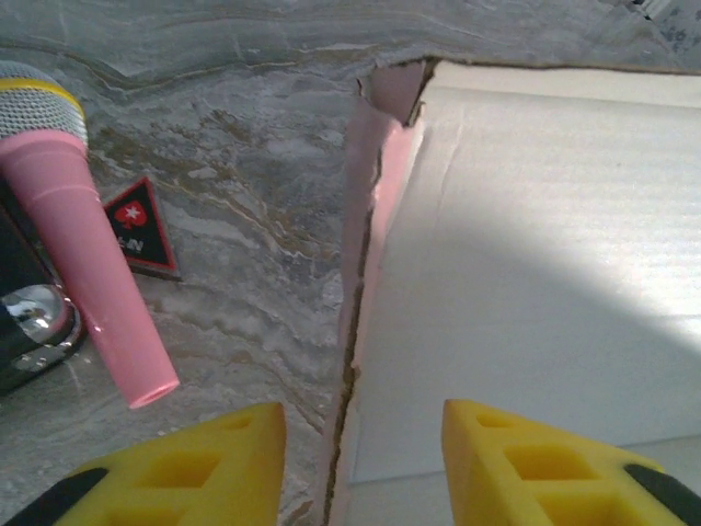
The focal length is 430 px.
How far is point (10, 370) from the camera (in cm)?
15.8
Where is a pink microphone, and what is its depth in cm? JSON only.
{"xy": [45, 169], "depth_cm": 19.1}
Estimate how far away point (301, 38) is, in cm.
33.4
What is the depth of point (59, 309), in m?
0.159
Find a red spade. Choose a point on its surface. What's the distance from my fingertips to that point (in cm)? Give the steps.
Where the fingertips would meet: at (361, 425), depth ≈ 9.3 cm
Red spade: at (133, 214), depth ≈ 23.0 cm
Forward = object depth - fingertip depth = 23.0 - 9.3 = 13.7 cm
Right of the fingertips ≈ -12.1 cm
Down from the fingertips ≈ -6.2 cm
Straight-line distance = sqrt(forward^2 + right^2 + down^2) = sqrt(13.7^2 + (-12.1)^2 + (-6.2)^2) = 19.3 cm
